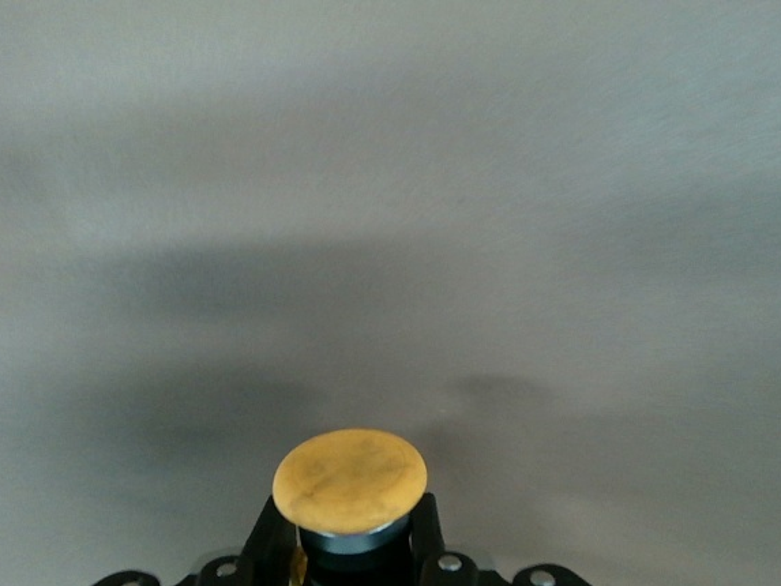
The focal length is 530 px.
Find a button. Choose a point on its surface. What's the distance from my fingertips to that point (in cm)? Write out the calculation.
Where the fingertips would meet: at (351, 521), depth ≈ 16.4 cm
Button: at (350, 484), depth ≈ 13.8 cm
Ahead = object depth - fingertip depth = 13.8 - 16.4 = -2.6 cm
Right of the fingertips ≈ 0.1 cm
Down from the fingertips ≈ -1.9 cm
Distance = sqrt(ahead^2 + right^2 + down^2) = sqrt((-2.6)^2 + 0.1^2 + (-1.9)^2) = 3.2 cm
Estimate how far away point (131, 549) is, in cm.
26.4
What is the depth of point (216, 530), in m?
0.25
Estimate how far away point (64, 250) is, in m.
0.23
